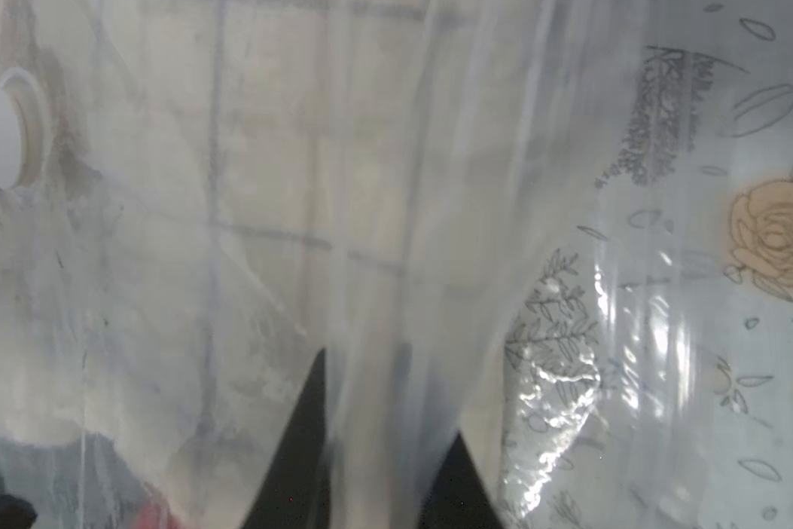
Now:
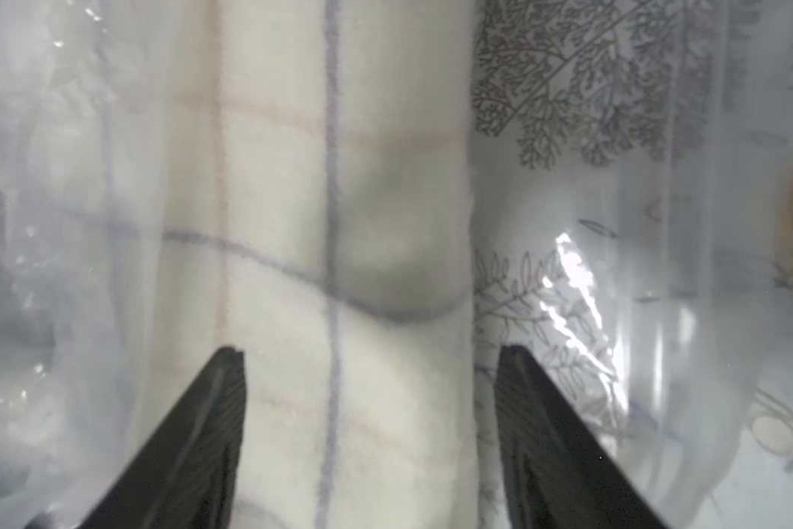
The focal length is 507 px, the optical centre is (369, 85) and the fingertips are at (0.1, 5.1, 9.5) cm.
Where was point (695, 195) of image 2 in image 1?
[664, 209]
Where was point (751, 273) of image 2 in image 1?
[703, 266]
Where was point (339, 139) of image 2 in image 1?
[424, 159]
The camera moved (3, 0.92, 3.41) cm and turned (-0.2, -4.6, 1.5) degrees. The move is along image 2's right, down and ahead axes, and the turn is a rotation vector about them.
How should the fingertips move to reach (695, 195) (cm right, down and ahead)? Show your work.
Same point in image 1: (664, 209)
Lens distortion: small
Corrected for the turn = (664, 209) rotated by (0.2, 4.6, -1.5) degrees = (724, 205)
Shift in x = 724 - 695 = 29 px
Pixels from centre = 724 - 369 = 355 px
Depth = (focal length * move right - pixels from centre * move ahead) / shift = (507 * 3 - 355 * 3.41) / 29 = (1521 - 1210.55) / 29 = 310.45 / 29 = 10.7 cm
Right of the camera = (x - centre x) * depth / focal length = (695 - 369) * 10.7 / 507 = 6.9 cm
Down from the camera = (y - centre y) * depth / focal length = (195 - 85) * 10.7 / 507 = 2.3 cm
From the fingertips = (right, down, depth) - fingertips = (6.9, 2.3, 10.7) - (0.1, 5.1, 9.5) = (6.8, -2.8, 1.2) cm
Would the fingertips close on that exact spot? no
